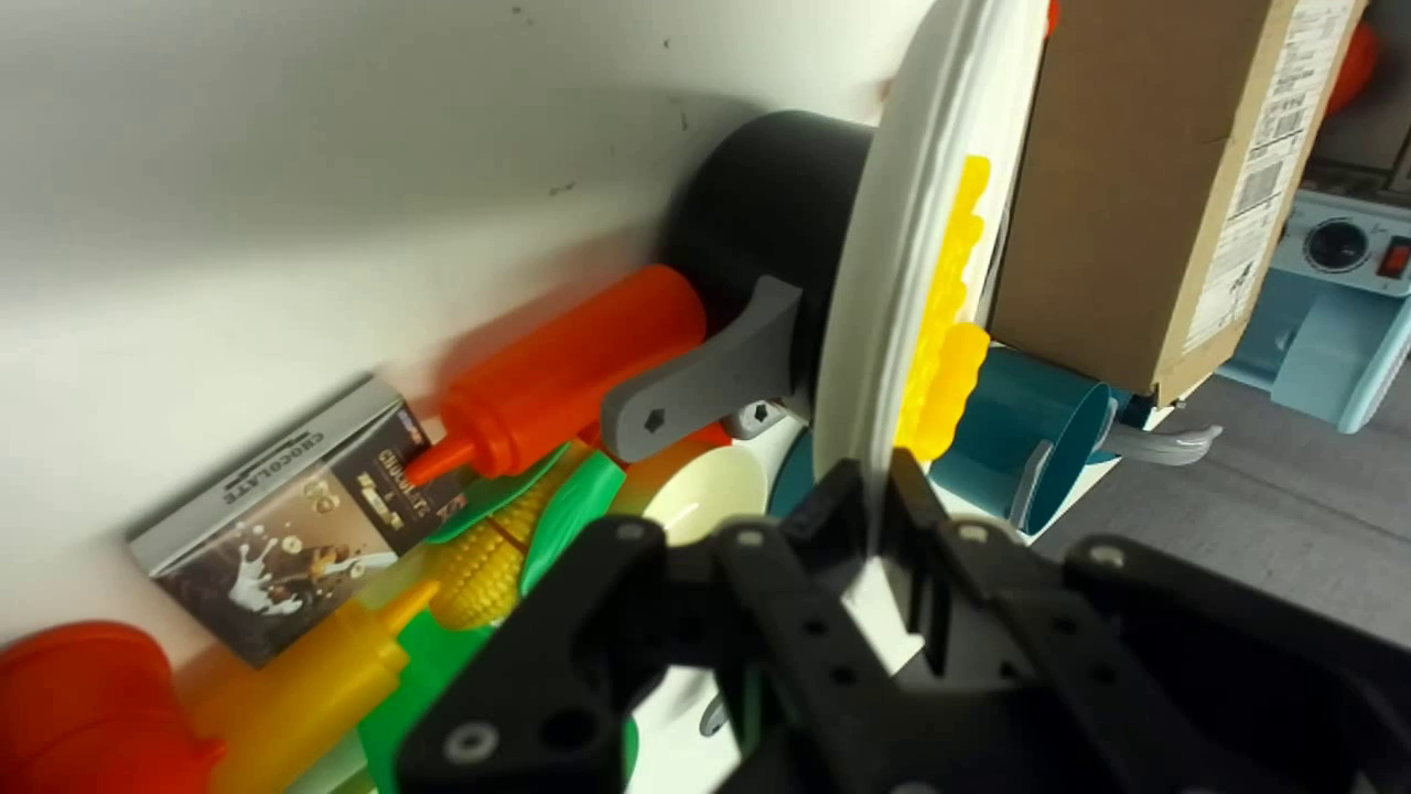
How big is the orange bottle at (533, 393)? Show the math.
True size ≈ 11.4 cm
Endpoints: (410, 479), (689, 285)
Apparent size = sqrt((689 - 410)^2 + (479 - 285)^2) = 340 px
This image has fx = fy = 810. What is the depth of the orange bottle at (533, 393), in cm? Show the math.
Depth = focal length * true size / apparent size = 810 * 11.4 / 340 = 27.2 cm
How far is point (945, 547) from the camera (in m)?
0.124
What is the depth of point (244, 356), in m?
0.216
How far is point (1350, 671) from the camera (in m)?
0.097
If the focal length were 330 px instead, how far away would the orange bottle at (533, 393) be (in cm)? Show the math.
Depth = focal length * true size / apparent size = 330 * 11.4 / 340 = 11.1 cm
